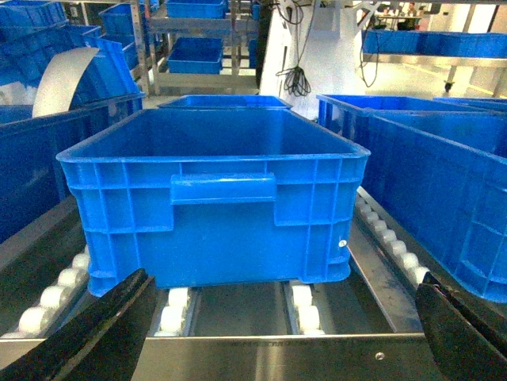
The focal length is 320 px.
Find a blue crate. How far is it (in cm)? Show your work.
Location: (215, 199)
Endpoints: (78, 205), (356, 188)
Span in the image = √((356 − 78)² + (205 − 188)²) = 279 px
Real span ≈ 28.7 cm
Distance = focal length × real span / span in the image = 320 × 28.7 / 279 = 32.9 cm
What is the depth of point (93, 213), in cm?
31.9
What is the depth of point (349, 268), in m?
0.388
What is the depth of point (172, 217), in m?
0.325
